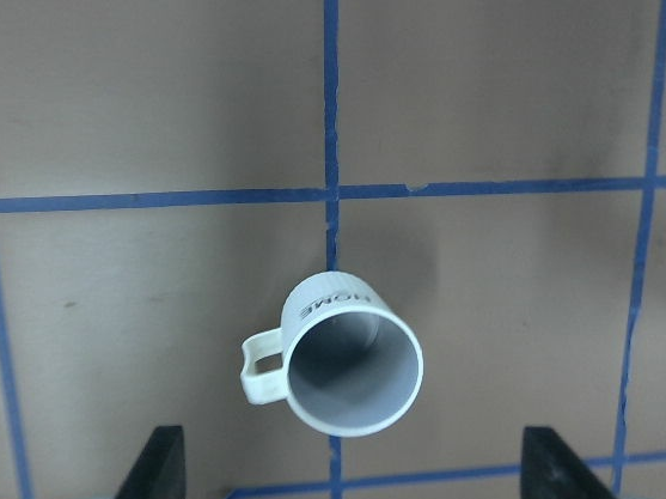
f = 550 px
Work out how far the cup is from the camera's viewpoint. Reply in plain English. -> The distance from the camera to the cup comes out to 37.3 cm.
